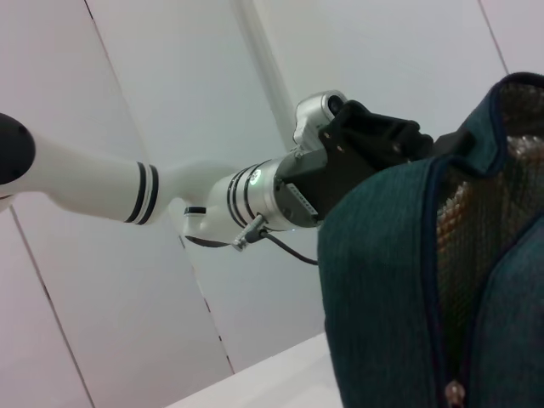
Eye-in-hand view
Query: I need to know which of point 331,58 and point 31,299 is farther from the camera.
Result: That would be point 31,299.
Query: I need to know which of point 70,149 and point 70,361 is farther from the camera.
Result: That would be point 70,361.
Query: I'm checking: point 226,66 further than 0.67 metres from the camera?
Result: yes
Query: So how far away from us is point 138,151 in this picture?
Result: That's 1.45 metres.
